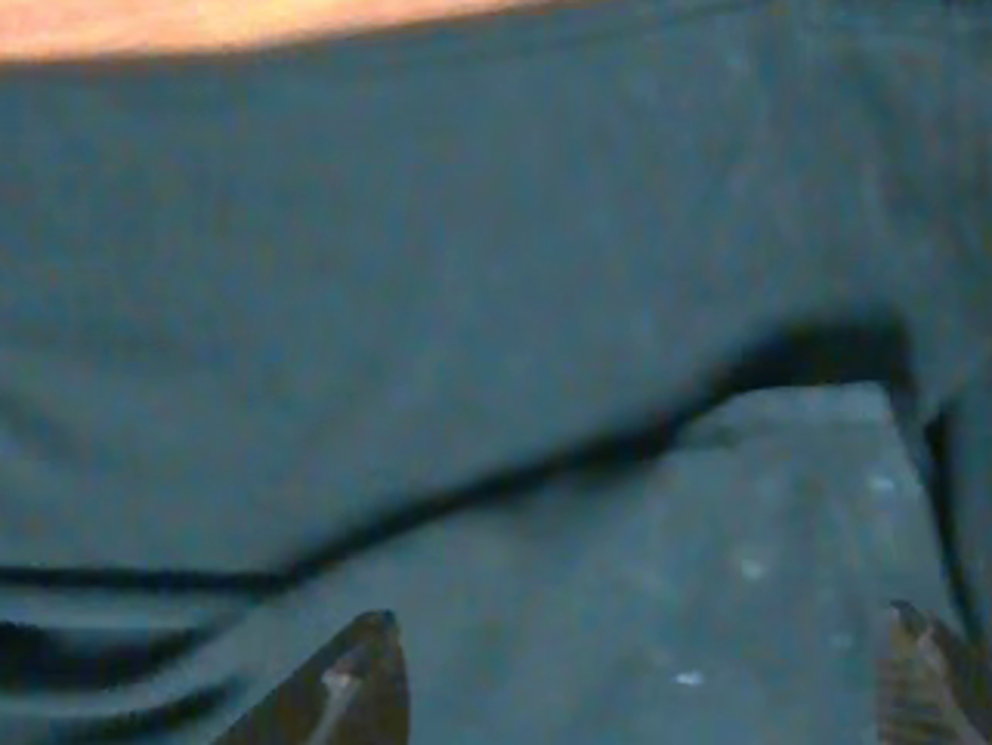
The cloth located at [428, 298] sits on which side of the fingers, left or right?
Left
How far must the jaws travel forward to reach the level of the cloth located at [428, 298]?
166 millimeters
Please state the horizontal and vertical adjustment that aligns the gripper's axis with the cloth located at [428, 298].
Left: 54 millimeters / down: 31 millimeters
